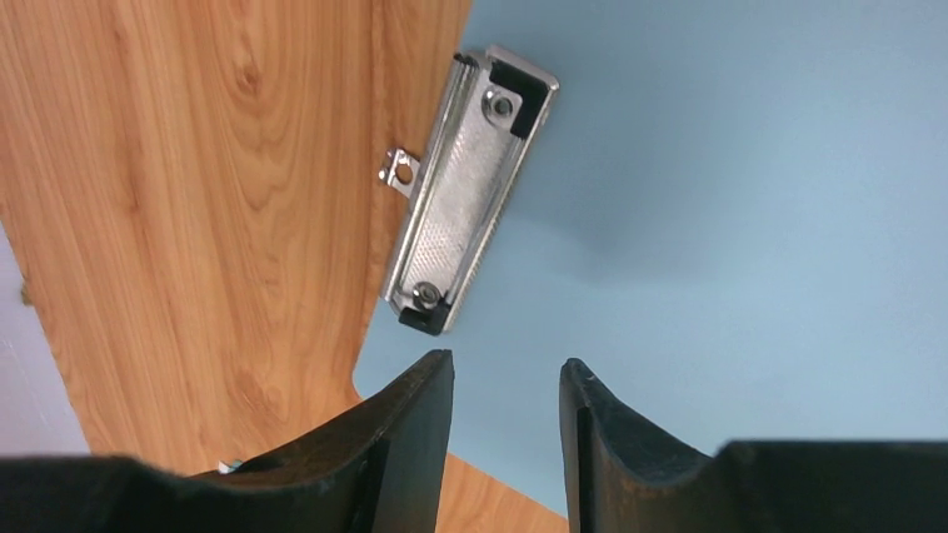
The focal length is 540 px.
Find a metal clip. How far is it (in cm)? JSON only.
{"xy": [454, 184], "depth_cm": 16.8}
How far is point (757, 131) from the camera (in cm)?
13.6
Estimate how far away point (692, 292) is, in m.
0.163
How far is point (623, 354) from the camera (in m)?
0.182
